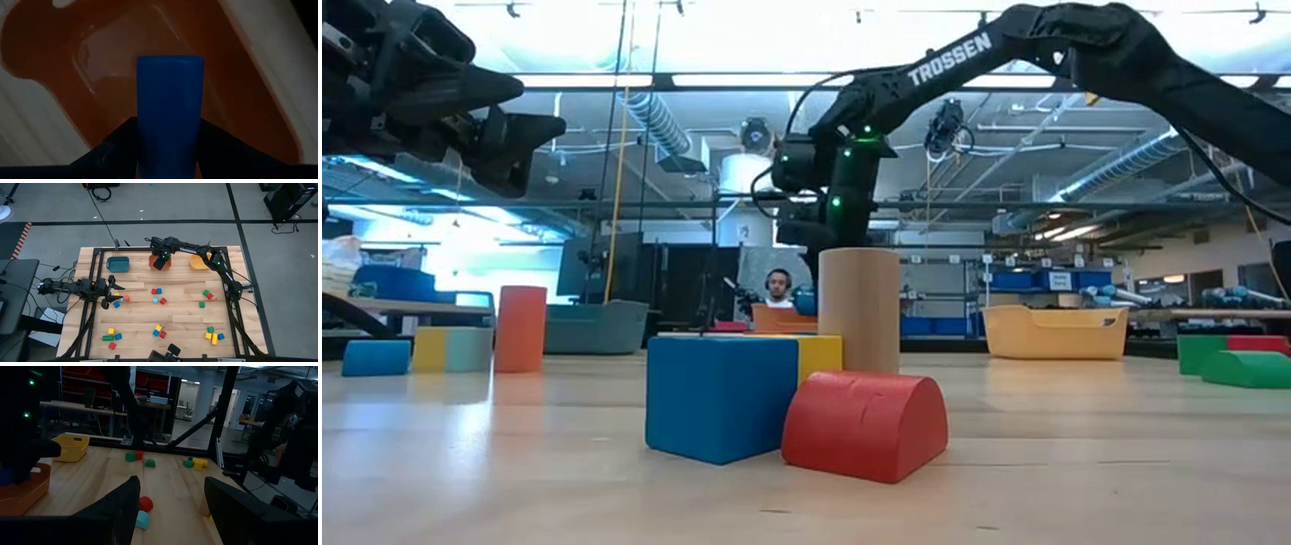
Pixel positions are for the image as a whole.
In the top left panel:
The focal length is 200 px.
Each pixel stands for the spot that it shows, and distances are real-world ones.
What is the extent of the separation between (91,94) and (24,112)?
62mm

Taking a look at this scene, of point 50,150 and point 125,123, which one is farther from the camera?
point 50,150

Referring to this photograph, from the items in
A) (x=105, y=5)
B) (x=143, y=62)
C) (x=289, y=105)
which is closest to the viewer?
(x=143, y=62)

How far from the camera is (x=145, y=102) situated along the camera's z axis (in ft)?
0.28

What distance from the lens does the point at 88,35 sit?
0.14 metres

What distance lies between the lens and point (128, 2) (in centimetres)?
14.0

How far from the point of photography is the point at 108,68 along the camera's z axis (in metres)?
0.15

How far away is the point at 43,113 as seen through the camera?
15.6 centimetres

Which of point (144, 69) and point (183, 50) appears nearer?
point (144, 69)

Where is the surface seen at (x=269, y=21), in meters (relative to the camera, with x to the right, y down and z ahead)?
(0.082, -0.051, 0.151)

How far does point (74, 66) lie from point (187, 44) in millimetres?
86

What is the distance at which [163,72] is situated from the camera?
0.262ft

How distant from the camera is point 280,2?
0.489ft

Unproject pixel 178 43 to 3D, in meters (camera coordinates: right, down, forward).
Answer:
(0.014, -0.034, 0.146)

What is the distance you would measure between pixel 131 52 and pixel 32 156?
0.402ft

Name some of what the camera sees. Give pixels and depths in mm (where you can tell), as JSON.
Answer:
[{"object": "orange bin", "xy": [243, 103]}, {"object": "blue block", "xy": [169, 118], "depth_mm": 83}]

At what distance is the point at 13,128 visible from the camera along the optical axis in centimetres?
15.7

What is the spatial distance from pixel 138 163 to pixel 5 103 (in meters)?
0.13
